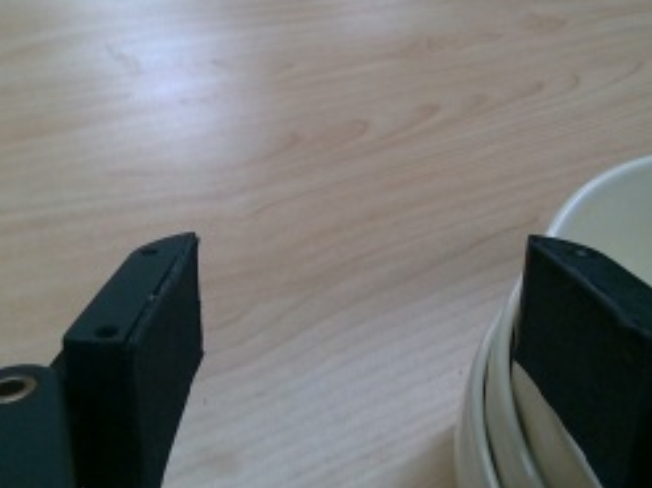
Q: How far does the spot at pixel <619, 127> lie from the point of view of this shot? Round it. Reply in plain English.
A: About 36 centimetres from the camera.
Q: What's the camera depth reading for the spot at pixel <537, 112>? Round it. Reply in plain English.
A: It's about 36 centimetres away.
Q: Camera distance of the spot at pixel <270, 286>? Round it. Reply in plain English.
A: Looks like 24 centimetres.
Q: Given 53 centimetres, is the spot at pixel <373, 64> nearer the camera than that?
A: yep
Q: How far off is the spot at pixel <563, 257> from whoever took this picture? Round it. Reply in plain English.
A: Looks like 9 centimetres.
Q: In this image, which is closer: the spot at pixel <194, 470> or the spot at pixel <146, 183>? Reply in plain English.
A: the spot at pixel <194, 470>
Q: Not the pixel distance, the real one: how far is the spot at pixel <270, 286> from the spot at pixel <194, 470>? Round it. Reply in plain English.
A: About 8 centimetres, straight-line.
